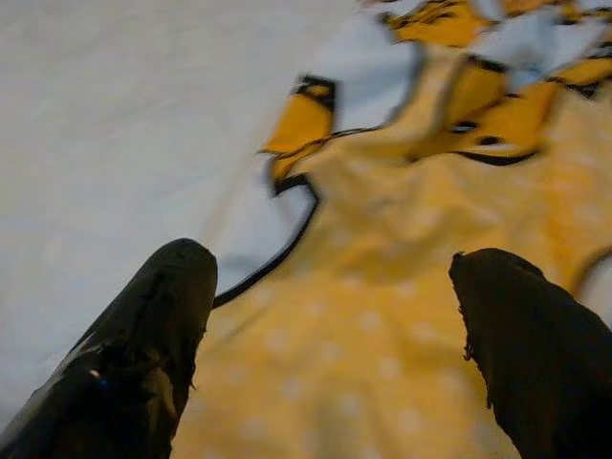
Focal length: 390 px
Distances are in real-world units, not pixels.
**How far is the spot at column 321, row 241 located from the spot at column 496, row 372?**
About 5.8 in, straight-line.

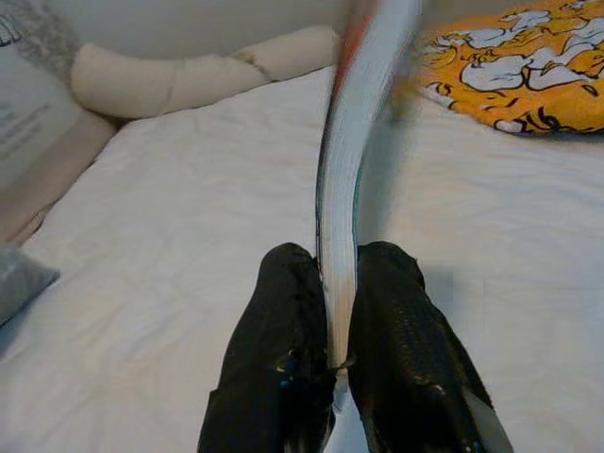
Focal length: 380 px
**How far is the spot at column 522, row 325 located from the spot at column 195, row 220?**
About 16.9 in, straight-line.

